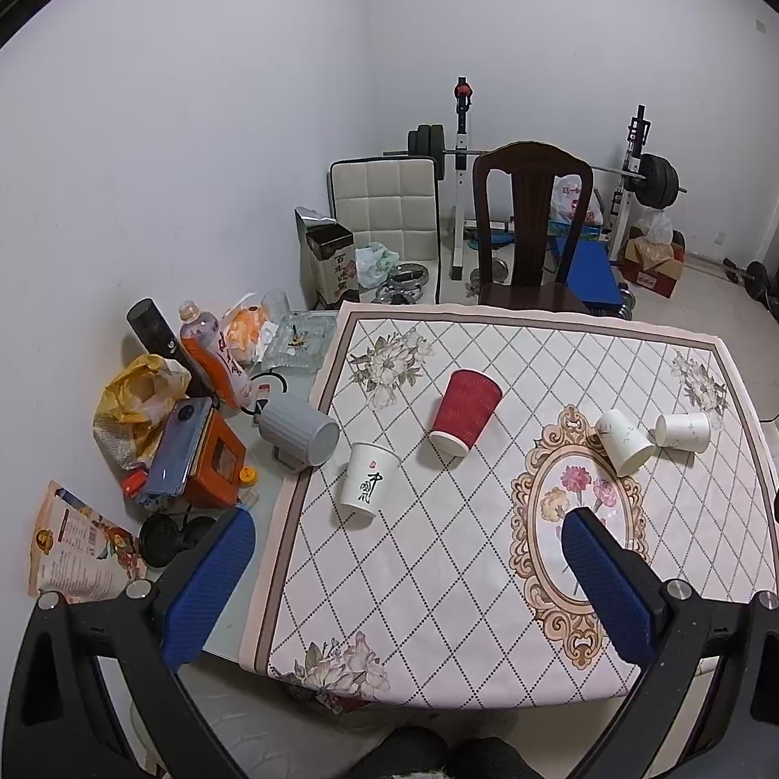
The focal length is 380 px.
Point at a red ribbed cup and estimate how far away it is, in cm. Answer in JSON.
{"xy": [472, 395], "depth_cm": 51.7}
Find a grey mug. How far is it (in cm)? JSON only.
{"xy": [303, 436], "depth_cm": 49.5}
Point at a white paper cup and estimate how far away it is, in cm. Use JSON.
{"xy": [628, 447], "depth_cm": 45.5}
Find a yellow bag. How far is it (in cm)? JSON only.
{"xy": [133, 408], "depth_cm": 43.3}
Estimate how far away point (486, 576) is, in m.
0.43
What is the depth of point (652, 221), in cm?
159.0
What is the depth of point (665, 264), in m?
1.67
